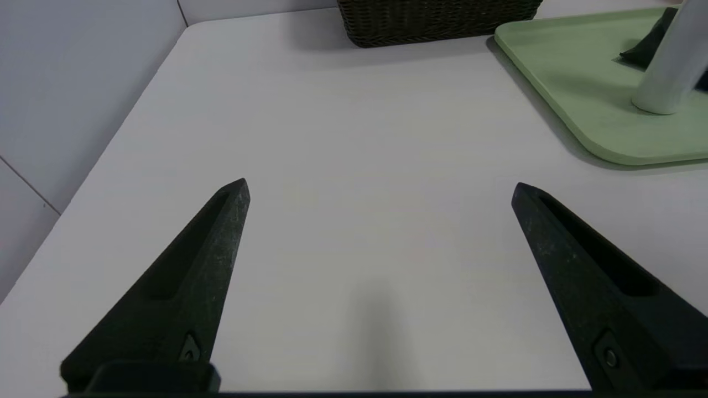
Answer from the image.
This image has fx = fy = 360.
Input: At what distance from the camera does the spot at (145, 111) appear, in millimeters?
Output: 392 millimeters from the camera.
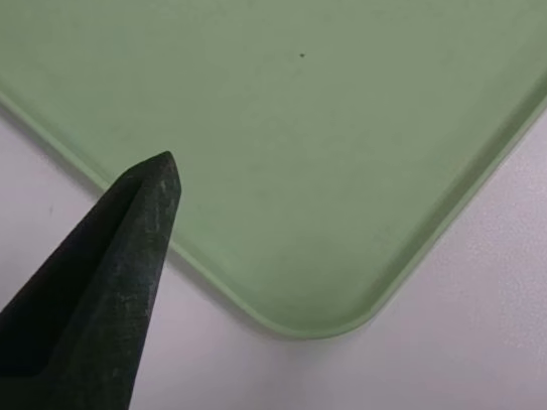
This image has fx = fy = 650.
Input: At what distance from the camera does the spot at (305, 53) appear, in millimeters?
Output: 260 millimeters from the camera.
